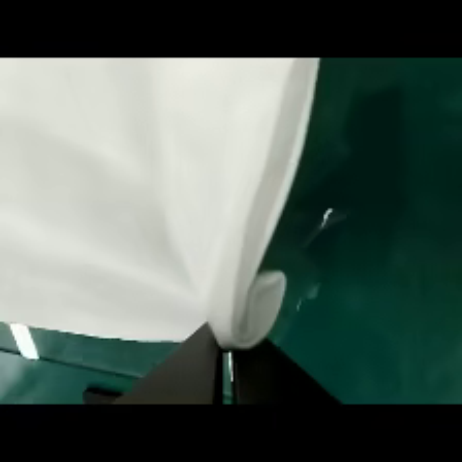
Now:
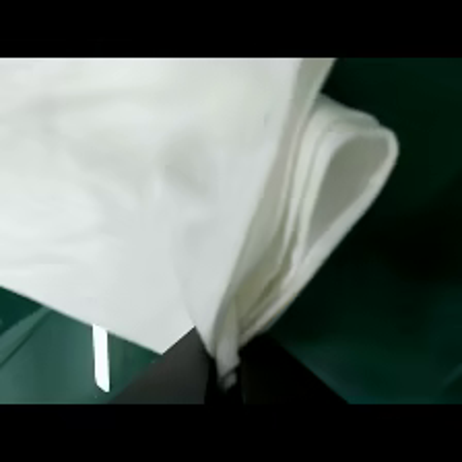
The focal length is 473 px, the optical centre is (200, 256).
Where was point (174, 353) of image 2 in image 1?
on the gripper
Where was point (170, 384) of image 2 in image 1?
on the gripper
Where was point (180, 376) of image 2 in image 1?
on the gripper
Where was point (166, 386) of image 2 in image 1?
on the gripper
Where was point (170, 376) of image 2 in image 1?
on the gripper
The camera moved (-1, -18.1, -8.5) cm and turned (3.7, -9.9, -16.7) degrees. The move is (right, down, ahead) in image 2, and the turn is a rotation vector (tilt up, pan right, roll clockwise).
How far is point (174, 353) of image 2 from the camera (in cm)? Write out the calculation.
Same point in image 1: it moves with the camera, so can't triangulate
Depth by eye ≈ 13.0 cm
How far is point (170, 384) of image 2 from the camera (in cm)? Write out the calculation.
Same point in image 1: it moves with the camera, so can't triangulate
Depth by eye ≈ 11.2 cm
